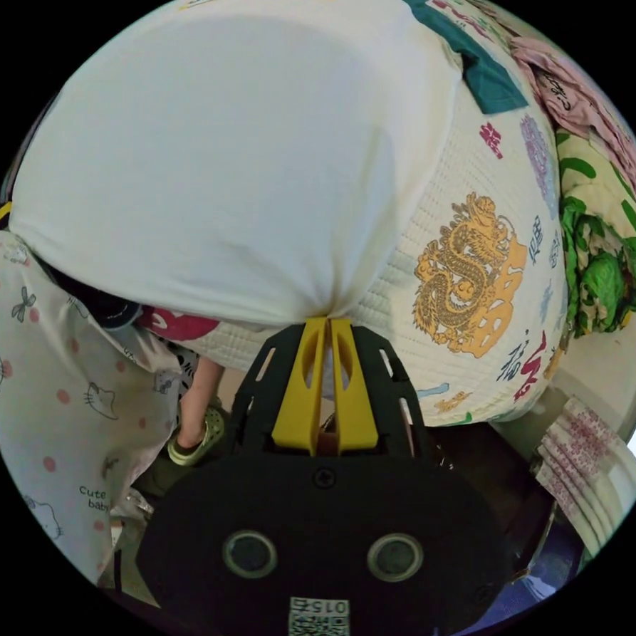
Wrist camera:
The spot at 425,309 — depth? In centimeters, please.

24.1 cm

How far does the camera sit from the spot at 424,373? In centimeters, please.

28.4 cm

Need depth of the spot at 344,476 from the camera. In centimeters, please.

4.3 cm

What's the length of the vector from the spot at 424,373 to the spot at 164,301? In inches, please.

13.8 in

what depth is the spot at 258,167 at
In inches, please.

5.5 in

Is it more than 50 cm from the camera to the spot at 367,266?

Nope

